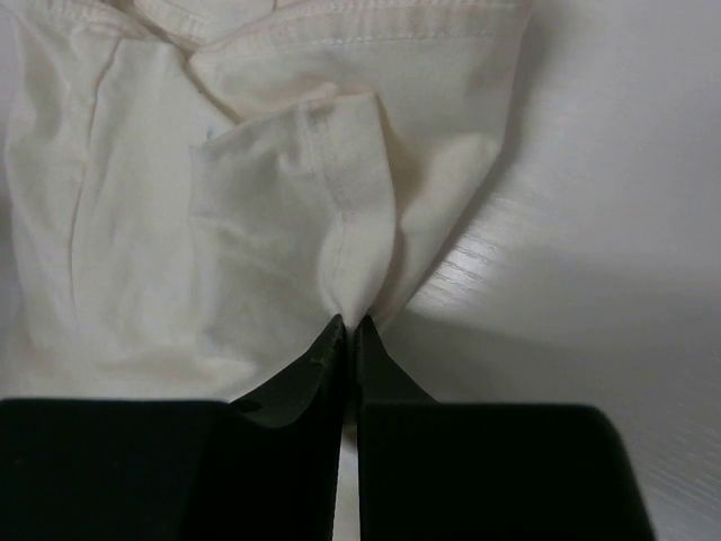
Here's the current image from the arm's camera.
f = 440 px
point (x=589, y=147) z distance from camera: 0.119 m
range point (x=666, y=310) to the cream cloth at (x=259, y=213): 0.122 m
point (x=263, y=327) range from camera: 0.152 m
